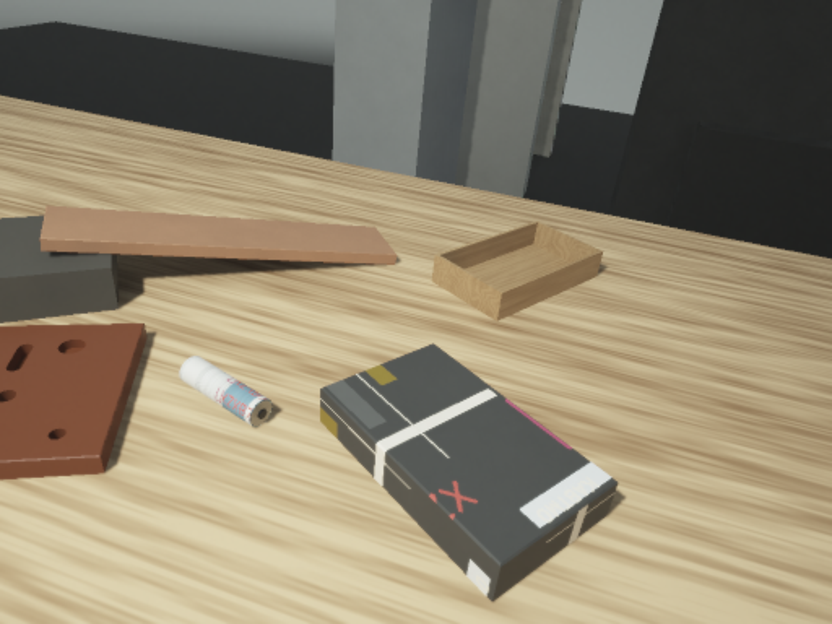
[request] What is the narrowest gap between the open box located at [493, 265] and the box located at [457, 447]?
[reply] 7.2 centimeters
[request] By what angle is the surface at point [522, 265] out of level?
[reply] 0 deg
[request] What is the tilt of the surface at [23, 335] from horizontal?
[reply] 0 deg
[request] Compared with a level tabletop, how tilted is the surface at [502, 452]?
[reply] 0 deg
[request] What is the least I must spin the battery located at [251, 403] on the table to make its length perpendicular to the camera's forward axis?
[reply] 36 deg
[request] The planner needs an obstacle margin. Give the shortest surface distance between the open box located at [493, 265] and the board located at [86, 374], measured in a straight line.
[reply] 18.0 centimeters
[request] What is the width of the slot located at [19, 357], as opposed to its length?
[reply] 0.7 centimeters
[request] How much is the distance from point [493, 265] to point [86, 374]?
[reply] 26.5 centimeters
